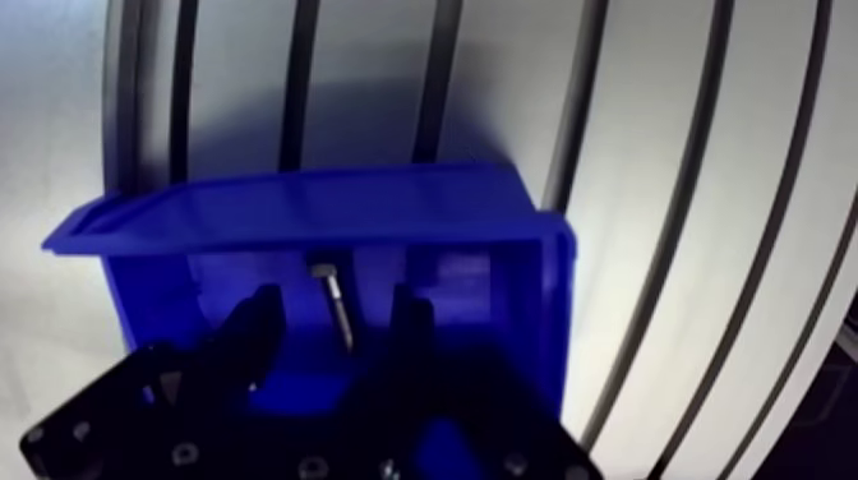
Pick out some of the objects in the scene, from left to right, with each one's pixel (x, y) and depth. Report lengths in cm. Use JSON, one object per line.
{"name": "metal bolt", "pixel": [187, 453], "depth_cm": 8.1}
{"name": "metal bolt", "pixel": [327, 272], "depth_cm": 17.4}
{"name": "blue plastic bin", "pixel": [469, 239], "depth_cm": 10.7}

